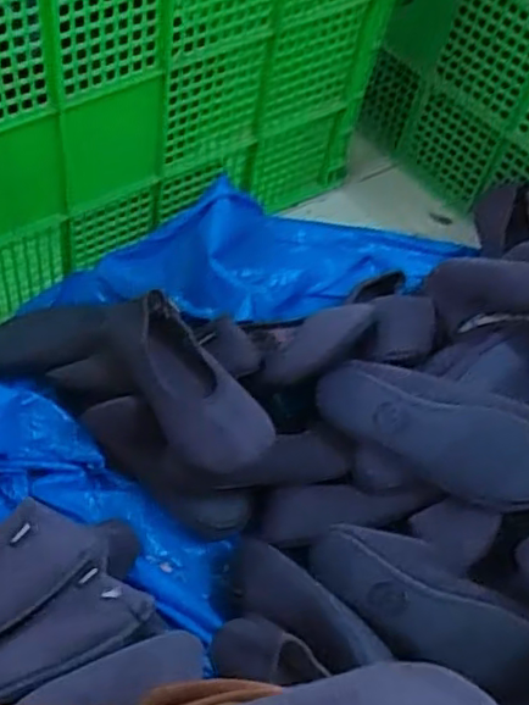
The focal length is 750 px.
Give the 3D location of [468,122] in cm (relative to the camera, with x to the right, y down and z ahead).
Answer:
(28.2, -31.9, 127.6)

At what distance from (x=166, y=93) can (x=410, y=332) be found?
41.2 cm

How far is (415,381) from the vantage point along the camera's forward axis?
838mm

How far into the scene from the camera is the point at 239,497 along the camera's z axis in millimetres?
878

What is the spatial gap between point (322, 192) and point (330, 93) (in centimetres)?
18.7

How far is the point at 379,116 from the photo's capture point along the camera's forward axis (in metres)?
1.398

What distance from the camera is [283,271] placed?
3.867ft

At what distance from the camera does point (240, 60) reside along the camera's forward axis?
1.045 m

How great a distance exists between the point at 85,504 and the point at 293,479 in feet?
0.817

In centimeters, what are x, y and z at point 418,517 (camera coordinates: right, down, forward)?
(15.4, 17.8, 80.6)

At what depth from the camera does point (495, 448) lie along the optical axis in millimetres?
799

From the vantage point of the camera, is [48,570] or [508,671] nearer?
[48,570]

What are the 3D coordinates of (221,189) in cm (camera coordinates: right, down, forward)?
(-7.1, -21.4, 111.4)

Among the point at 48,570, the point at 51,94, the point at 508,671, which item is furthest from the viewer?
the point at 51,94

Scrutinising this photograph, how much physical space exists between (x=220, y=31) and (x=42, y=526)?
2.141 ft

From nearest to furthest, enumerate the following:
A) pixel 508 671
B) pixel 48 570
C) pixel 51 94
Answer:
pixel 48 570, pixel 508 671, pixel 51 94

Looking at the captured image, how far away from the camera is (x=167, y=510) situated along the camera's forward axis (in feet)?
2.900

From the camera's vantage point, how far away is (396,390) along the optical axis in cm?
82.6

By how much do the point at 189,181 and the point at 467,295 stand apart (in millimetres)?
438

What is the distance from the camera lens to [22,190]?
926mm

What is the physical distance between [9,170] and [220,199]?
31.5 cm

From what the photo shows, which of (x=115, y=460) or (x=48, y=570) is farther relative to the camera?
(x=115, y=460)

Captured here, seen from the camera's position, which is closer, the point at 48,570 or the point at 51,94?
the point at 48,570
